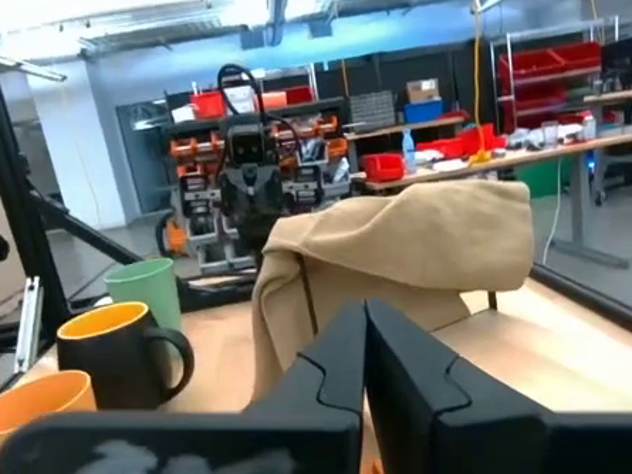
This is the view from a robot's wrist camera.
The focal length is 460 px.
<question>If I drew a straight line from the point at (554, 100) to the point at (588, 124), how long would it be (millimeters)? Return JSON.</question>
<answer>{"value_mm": 1939}</answer>
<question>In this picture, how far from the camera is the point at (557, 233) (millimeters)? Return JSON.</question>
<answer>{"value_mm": 3280}</answer>
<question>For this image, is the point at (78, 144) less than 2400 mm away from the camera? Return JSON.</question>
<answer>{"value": false}</answer>
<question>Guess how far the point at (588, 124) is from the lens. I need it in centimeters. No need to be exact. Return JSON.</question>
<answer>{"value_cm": 265}</answer>
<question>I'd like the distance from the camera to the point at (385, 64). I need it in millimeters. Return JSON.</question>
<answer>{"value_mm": 4519}</answer>
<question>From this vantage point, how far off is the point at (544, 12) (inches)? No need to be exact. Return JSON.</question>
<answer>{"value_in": 189}</answer>
